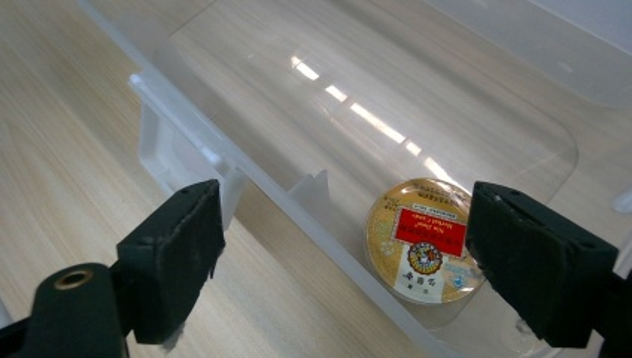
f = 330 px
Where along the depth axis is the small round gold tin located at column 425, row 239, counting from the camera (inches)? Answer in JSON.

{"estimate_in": 6.9}

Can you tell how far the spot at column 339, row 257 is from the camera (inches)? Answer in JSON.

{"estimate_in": 7.9}

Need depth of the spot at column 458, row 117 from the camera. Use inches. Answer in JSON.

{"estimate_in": 9.1}

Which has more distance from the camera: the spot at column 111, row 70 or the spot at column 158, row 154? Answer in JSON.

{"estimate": "spot at column 111, row 70"}

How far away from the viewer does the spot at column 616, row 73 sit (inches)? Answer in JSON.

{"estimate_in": 9.2}

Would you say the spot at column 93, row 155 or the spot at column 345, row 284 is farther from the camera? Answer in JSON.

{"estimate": "spot at column 93, row 155"}

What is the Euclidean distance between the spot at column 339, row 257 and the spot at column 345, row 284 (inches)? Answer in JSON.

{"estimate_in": 0.7}

